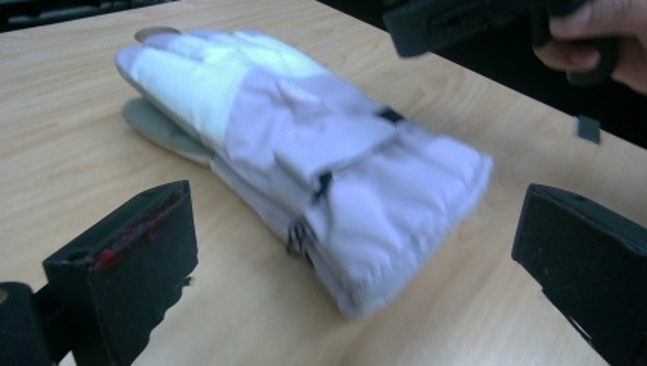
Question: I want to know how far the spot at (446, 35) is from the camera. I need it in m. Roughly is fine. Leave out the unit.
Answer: 0.16

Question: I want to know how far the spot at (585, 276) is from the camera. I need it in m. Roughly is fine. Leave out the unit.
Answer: 0.07

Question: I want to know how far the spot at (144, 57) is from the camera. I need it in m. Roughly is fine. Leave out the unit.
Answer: 0.22

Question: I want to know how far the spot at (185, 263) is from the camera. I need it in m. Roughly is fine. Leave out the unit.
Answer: 0.08

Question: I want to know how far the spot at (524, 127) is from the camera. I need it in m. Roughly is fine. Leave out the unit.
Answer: 0.32

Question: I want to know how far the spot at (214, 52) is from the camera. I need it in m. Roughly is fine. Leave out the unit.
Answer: 0.21

